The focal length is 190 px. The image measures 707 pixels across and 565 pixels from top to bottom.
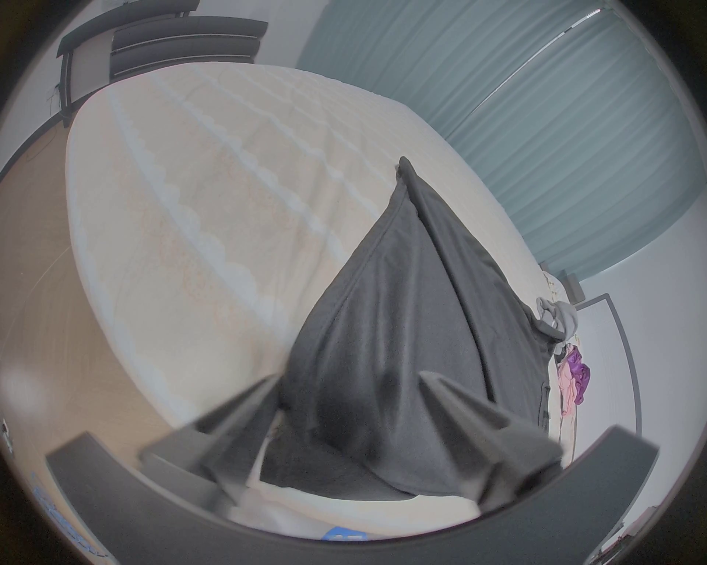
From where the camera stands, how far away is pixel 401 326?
14.3 cm

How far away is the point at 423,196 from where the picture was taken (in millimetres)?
258

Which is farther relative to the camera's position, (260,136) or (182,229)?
(260,136)

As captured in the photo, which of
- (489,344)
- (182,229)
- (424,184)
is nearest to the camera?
(182,229)

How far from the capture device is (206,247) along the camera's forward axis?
0.328 ft

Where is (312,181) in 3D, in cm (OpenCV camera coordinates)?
(-3.9, -9.6, 16.8)

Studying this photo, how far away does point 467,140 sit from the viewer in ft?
3.52

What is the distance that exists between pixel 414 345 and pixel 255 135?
0.25m

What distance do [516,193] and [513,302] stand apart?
1.42 meters

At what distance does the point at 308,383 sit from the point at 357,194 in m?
0.18

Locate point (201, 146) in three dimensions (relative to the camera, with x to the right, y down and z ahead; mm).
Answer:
(-135, -121, 119)

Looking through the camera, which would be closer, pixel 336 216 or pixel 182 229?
pixel 182 229

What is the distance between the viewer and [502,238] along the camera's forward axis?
20.20 inches

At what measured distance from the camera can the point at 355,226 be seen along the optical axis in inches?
6.79

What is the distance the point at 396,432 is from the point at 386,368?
44mm

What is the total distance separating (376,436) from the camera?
0.320ft

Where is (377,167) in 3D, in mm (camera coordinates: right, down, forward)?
(36, -166, 248)

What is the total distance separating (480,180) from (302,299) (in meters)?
1.24

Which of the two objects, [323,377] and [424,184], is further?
[424,184]

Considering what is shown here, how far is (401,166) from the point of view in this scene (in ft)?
0.90

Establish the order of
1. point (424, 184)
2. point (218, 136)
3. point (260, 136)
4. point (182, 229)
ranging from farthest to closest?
point (424, 184) → point (260, 136) → point (218, 136) → point (182, 229)

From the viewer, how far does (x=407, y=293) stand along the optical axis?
16.1cm
